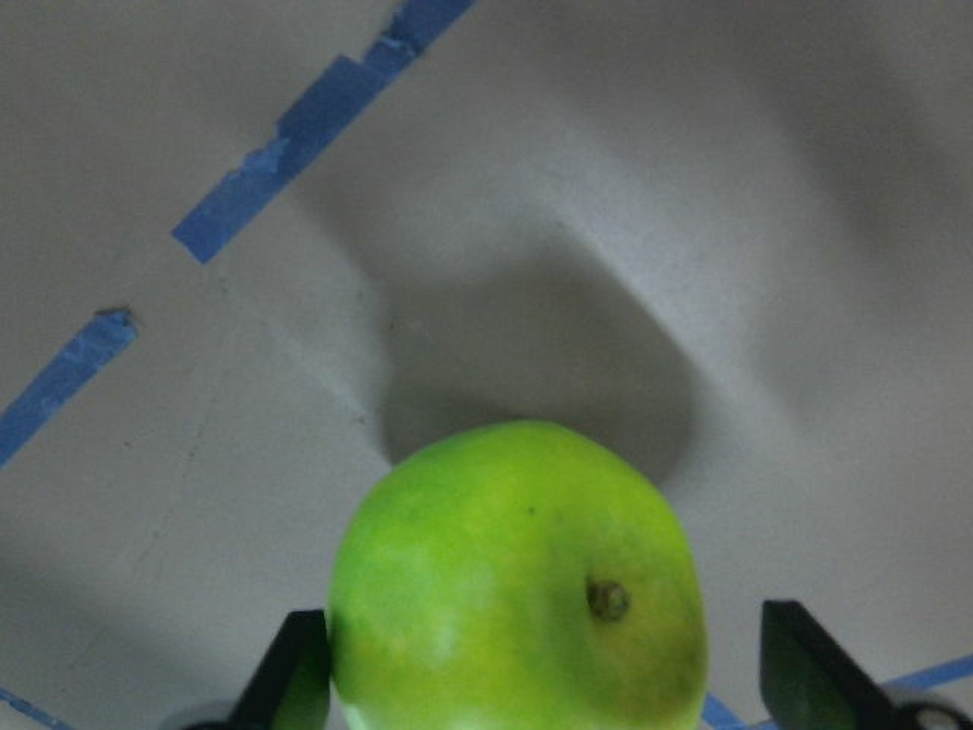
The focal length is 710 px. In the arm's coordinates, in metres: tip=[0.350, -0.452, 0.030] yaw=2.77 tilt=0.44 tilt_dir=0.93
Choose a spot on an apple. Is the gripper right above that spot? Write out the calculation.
Apple: at (514, 586)
Where the gripper would land: (550, 503)
Offset right in the image ≈ -0.005 m
Offset up in the image ≈ 0.029 m (as if seen from straight overhead; perspective puts the point's pixel below the landing spot)
Image right, in the arm's axes = (cos(yaw), sin(yaw)) = (cos(2.77), sin(2.77)) = (-0.932, 0.363)
Image up, in the arm's axes = (-sin(yaw), cos(yaw)) = (-0.363, -0.932)
Move = offset right · image right + offset up · image up = -0.005 · (-0.932, 0.363) + 0.029 · (-0.363, -0.932) = (-0.006, -0.029) m
Goal = tip + move = (0.350, -0.452) + (-0.006, -0.029) = (0.344, -0.481) m
Length of the move = √((-0.006)² + (-0.029)²) = 0.030 m
Lined up (within 0.02 m)? 0.030 ≥ 0.02, so no
